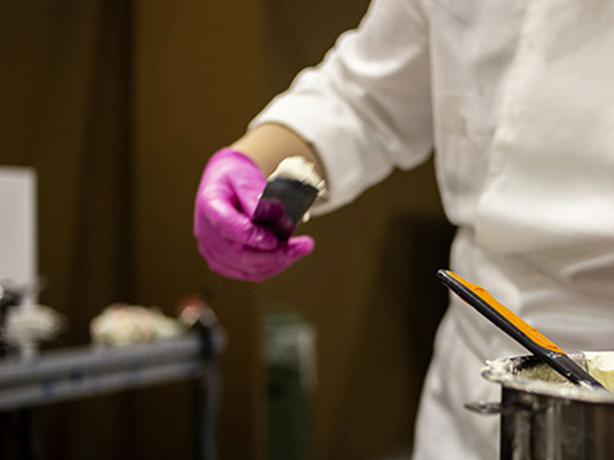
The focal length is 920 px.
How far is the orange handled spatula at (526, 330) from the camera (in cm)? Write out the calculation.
Opposite edges: (440, 269), (592, 387)
Physical size: about 14.0 cm
Size in pixels = sqrt((592 - 440)^2 + (387 - 269)^2) = 192 px
Depth = focal length * physical size / size in pixels = 920 * 14.0 / 192 = 67.1 cm
